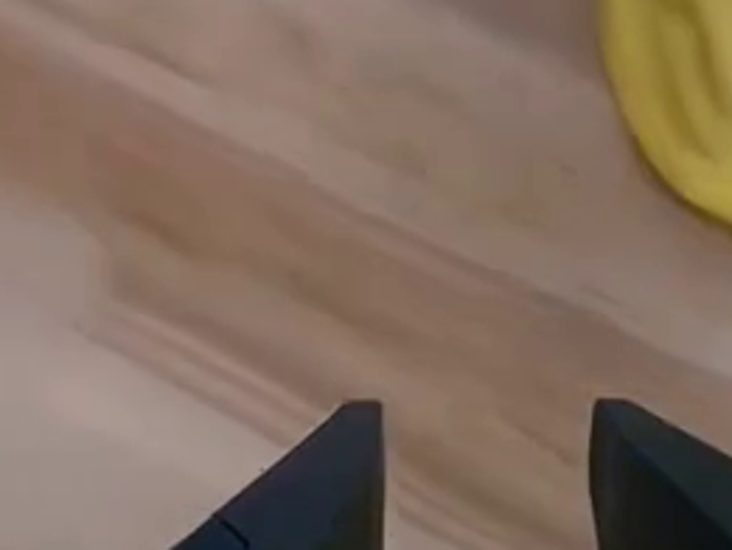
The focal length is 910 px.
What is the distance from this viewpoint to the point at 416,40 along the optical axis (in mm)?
244

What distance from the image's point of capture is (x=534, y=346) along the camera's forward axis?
0.734 ft

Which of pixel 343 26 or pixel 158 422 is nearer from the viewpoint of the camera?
pixel 158 422

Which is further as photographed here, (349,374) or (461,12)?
(461,12)

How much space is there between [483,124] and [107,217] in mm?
99

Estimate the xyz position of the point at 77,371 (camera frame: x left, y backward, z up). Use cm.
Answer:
(6.9, -22.1, -2.3)

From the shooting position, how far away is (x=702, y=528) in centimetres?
7.3

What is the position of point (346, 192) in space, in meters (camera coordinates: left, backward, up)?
(0.005, -0.233, 0.021)

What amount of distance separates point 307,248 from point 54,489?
0.270 ft

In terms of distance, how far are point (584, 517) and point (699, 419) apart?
0.04 meters

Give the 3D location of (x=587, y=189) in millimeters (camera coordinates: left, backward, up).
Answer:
(-57, -234, 22)

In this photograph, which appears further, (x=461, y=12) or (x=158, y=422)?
(x=461, y=12)

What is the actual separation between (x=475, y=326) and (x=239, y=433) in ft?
0.20

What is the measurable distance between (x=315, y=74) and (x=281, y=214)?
3.9 centimetres

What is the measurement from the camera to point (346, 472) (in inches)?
3.27

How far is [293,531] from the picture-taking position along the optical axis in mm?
72

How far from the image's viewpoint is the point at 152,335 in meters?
0.22

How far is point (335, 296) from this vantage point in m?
0.23

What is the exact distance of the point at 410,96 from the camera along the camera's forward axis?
24.0 cm

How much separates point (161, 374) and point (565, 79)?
0.423 feet

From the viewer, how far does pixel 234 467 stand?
0.22m
